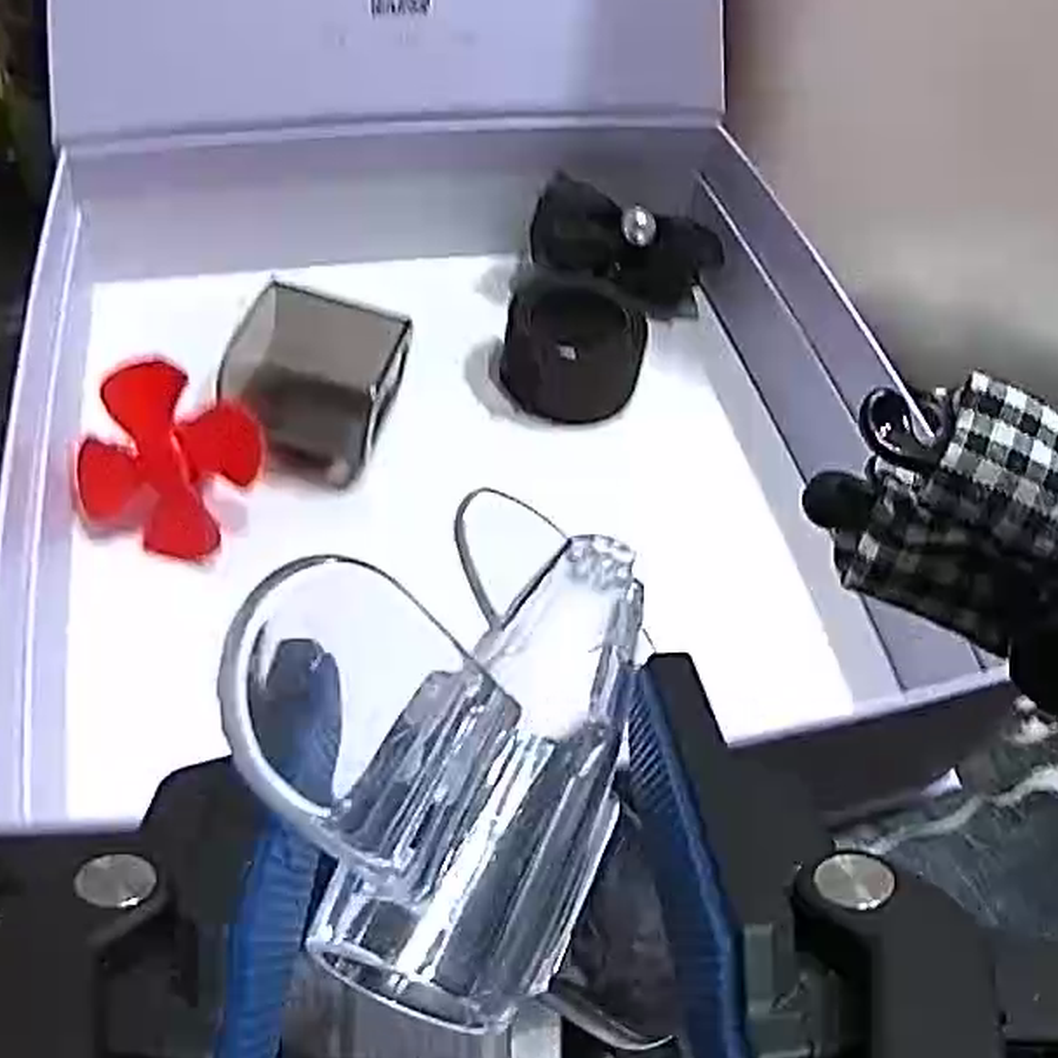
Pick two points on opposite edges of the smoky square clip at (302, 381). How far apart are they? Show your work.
Real size ≈ 4.6 cm
Edge pixels: (224, 356), (387, 410)
Size in pixels = √((387 - 224)² + (410 - 356)²) = 172 px
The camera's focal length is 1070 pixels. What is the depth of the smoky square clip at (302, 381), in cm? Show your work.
Depth = focal length × real size / size in pixels = 1070 × 4.6 / 172 = 28.6 cm
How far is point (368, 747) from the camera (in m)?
0.10
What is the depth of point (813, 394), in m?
0.31
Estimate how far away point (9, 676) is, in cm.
19.5
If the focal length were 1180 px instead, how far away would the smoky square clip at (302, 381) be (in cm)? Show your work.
Depth = focal length × real size / size in pixels = 1180 × 4.6 / 172 = 31.6 cm
